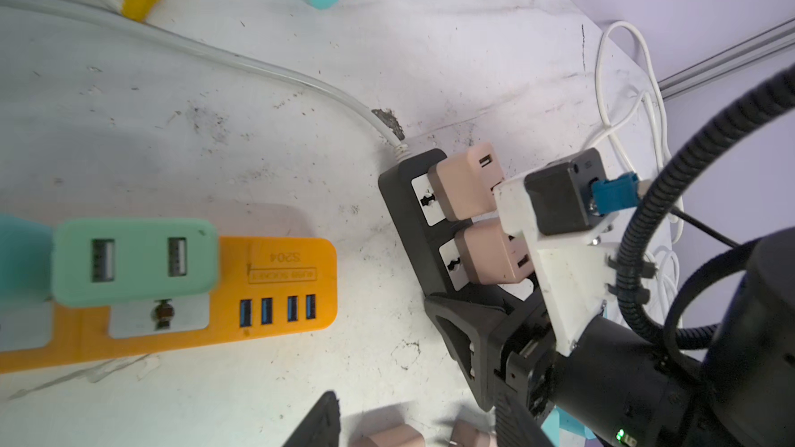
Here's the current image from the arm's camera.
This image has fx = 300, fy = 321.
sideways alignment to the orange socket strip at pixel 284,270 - left 7 cm
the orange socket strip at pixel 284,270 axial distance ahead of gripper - 8 cm
